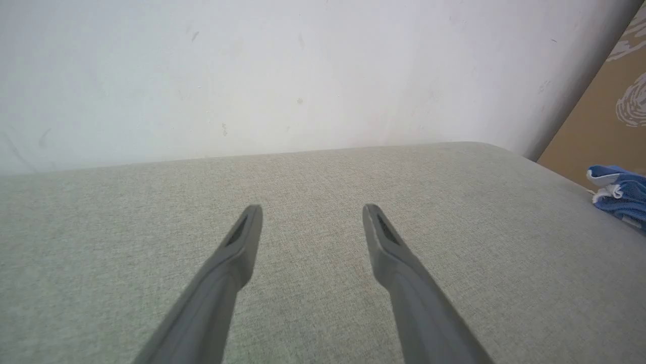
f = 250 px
From the look of it, the surface at (418, 86) is 50.1 cm from the camera.
From the look of it, the surface at (268, 35) is 34.6 cm from the camera.
From the look of it, the surface at (274, 156) is 33.2 cm from the camera.
From the look of it, the surface at (385, 65) is 44.5 cm from the camera.
From the look of it, the surface at (559, 92) is 73.1 cm from the camera.
From the look of it, the surface at (473, 153) is 44.1 cm from the camera.
